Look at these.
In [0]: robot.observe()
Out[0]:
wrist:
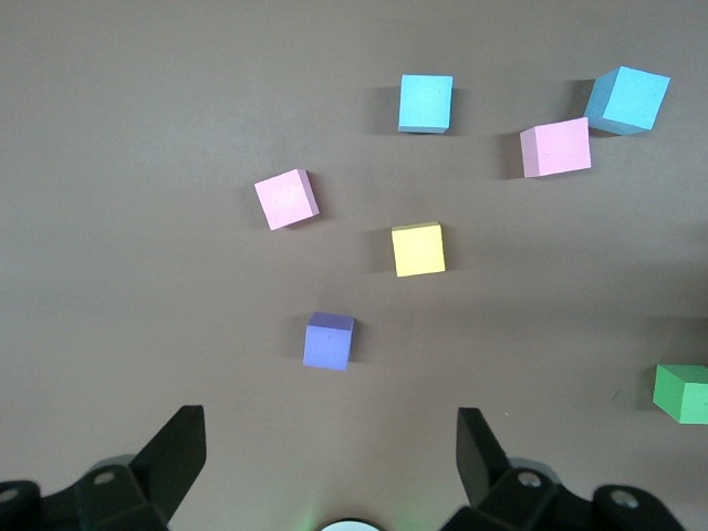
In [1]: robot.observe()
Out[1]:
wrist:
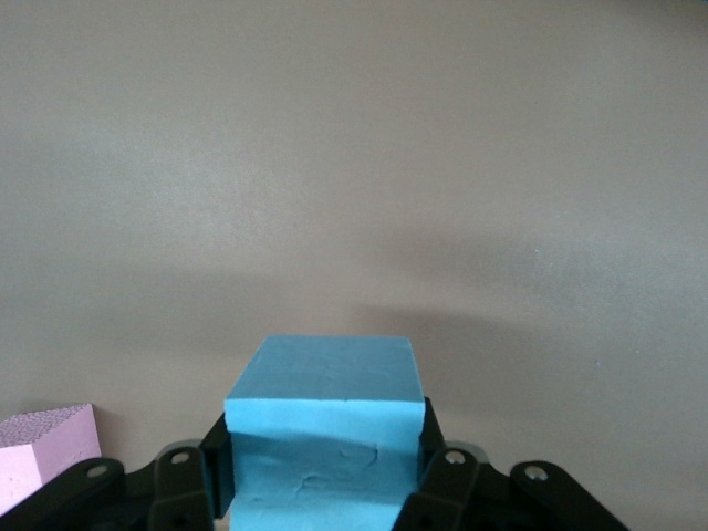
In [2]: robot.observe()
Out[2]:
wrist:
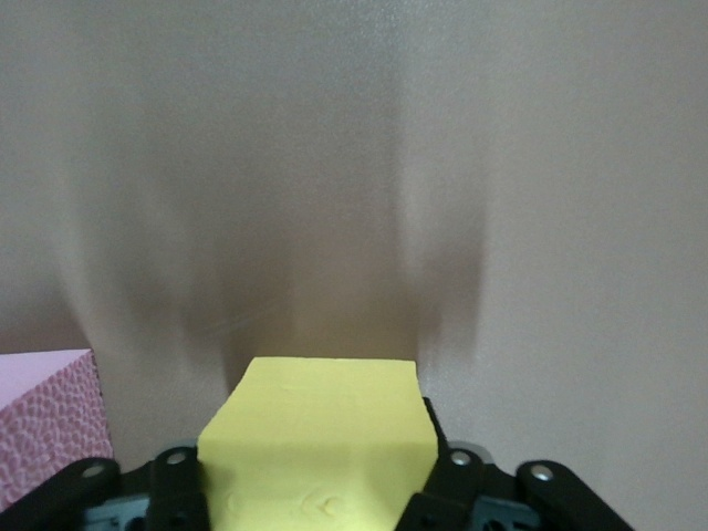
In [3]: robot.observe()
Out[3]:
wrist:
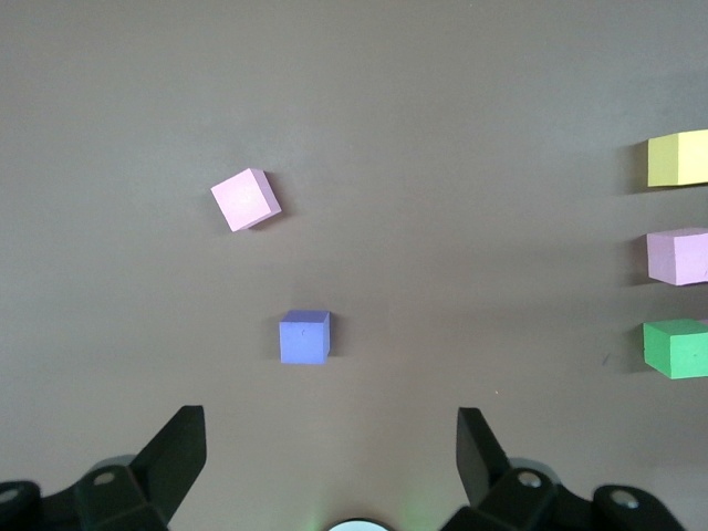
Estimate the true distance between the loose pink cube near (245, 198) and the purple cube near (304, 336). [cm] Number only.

19.9

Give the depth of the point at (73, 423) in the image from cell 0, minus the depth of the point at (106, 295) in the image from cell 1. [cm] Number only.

39.0

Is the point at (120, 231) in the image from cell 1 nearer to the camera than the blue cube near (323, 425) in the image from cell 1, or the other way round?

blue cube near (323, 425) in the image from cell 1

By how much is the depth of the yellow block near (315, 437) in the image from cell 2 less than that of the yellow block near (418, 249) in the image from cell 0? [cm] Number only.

43.4

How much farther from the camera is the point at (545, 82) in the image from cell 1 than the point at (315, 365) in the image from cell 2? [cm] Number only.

13.7

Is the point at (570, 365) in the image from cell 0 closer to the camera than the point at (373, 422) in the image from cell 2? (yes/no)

No

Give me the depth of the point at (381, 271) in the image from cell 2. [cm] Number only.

15.4

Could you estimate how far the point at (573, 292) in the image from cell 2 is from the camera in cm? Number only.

15.7

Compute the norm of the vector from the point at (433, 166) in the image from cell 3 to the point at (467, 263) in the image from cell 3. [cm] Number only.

14.4

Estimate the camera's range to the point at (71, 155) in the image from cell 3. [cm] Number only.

62.3

